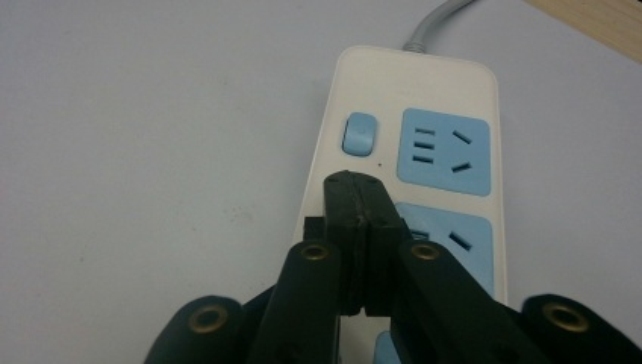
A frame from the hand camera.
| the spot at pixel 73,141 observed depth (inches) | 6.4 |
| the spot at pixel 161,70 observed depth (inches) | 7.2 |
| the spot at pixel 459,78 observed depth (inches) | 5.5 |
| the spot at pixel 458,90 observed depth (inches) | 5.4 |
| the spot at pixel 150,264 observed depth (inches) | 5.3 |
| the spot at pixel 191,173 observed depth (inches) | 6.0 |
